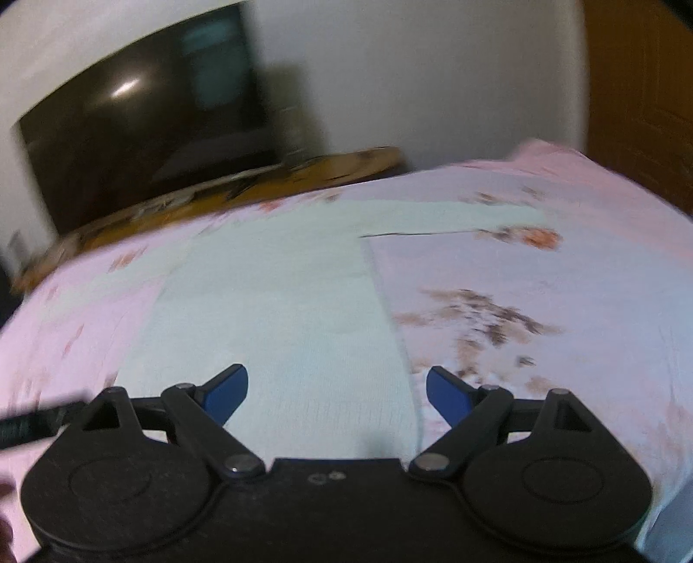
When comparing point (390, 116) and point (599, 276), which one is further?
point (390, 116)

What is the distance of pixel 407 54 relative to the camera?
3.609 feet

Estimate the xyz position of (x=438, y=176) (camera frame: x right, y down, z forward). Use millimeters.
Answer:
(241, -305, 744)

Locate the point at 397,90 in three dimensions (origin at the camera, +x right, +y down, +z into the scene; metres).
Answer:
(0.246, -0.924, 1.206)

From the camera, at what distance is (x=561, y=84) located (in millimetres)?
1159

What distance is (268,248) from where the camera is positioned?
54.3 centimetres

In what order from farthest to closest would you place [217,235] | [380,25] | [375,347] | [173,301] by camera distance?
[380,25]
[217,235]
[173,301]
[375,347]

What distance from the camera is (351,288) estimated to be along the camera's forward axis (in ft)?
1.39

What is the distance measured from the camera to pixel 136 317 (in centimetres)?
43.8

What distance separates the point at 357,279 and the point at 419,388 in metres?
0.19

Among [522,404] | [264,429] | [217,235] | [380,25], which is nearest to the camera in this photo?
[522,404]

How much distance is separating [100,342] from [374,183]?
67.4cm

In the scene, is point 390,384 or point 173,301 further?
point 173,301

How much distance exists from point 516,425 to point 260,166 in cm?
122.2

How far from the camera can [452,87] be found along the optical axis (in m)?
1.20

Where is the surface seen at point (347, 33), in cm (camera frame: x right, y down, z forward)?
(1.9, -112.1, 102.6)

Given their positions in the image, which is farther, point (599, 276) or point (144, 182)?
point (144, 182)

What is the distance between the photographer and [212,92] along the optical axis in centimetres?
90.9

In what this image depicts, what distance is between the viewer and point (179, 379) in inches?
12.97

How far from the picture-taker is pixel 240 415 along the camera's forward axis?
0.28 meters

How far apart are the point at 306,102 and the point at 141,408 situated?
1431mm

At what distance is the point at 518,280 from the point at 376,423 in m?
0.28

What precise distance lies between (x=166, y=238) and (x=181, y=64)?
2.374 feet
